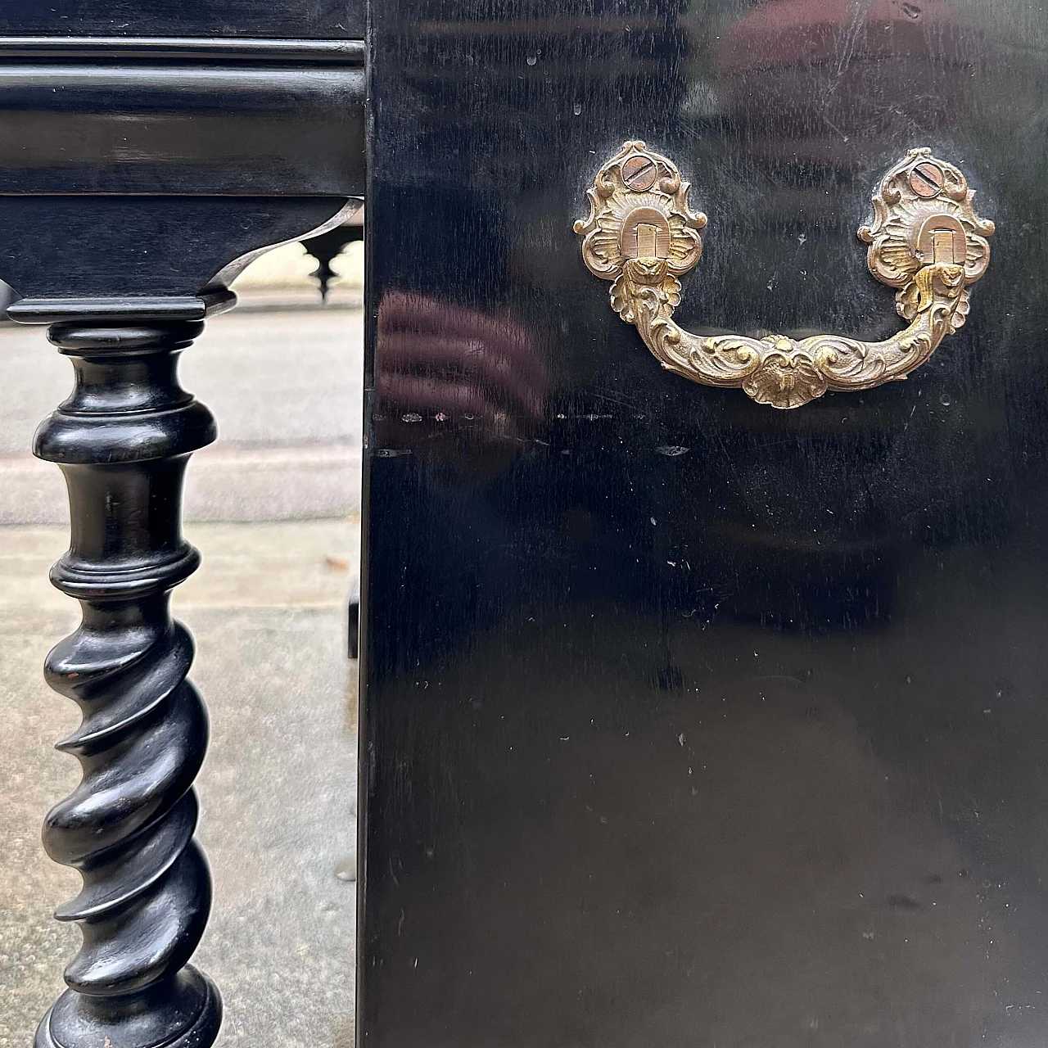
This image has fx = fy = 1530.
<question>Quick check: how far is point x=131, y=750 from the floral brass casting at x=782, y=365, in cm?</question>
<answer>My estimate is 25.6cm.</answer>
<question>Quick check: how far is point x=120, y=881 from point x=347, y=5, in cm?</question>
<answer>My estimate is 30.1cm.</answer>
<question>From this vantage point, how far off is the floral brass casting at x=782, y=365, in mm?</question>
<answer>I'd say 499mm.</answer>
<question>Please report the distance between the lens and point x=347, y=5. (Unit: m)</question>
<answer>Close to 0.478m.</answer>
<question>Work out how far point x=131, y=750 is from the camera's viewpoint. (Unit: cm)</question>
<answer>Roughly 52.6cm from the viewpoint.</answer>
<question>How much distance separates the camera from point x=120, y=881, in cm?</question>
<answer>It's 52.7cm away.</answer>
